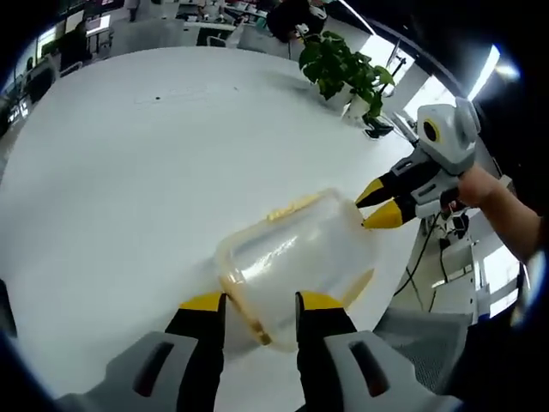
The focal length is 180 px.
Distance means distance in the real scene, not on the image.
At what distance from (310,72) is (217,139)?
0.547 metres

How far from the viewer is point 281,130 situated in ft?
1.209

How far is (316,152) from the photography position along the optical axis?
0.377 metres

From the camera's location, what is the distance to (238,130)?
0.318m

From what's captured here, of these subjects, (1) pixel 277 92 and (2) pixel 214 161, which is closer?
(2) pixel 214 161

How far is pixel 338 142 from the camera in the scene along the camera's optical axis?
1.476ft

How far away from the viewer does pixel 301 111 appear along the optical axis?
0.469m

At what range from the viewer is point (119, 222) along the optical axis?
16.3 cm

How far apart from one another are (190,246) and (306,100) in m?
0.582

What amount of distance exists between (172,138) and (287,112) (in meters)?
0.303

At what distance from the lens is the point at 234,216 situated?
0.229 m

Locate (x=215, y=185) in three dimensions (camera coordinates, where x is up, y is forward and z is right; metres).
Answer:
(0.030, 0.241, -0.071)

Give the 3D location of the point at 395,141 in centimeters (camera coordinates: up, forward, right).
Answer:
(40.1, 84.5, 76.6)

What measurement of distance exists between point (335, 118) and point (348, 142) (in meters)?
0.131

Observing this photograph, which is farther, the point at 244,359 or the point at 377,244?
the point at 377,244

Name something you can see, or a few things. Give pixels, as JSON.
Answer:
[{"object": "clear container", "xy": [296, 257]}]

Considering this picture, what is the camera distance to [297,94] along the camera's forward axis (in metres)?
0.538

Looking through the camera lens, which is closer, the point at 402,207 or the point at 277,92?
the point at 402,207
